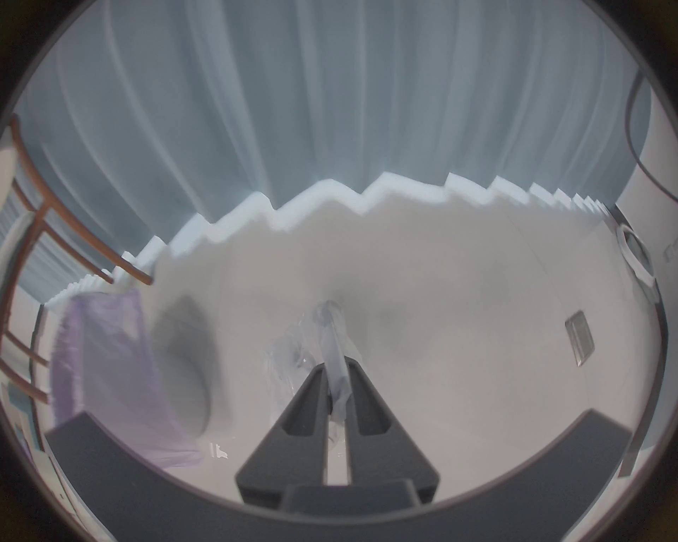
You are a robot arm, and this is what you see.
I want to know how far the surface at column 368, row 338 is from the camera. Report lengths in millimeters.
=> 297 millimeters
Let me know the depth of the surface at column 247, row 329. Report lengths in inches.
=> 12.7 inches
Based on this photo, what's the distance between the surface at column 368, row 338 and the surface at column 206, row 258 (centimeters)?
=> 46.4 centimeters
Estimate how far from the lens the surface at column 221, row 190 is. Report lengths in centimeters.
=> 39.4 centimeters
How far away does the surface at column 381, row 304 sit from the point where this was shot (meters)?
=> 0.328 meters
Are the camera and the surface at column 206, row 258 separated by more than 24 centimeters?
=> yes
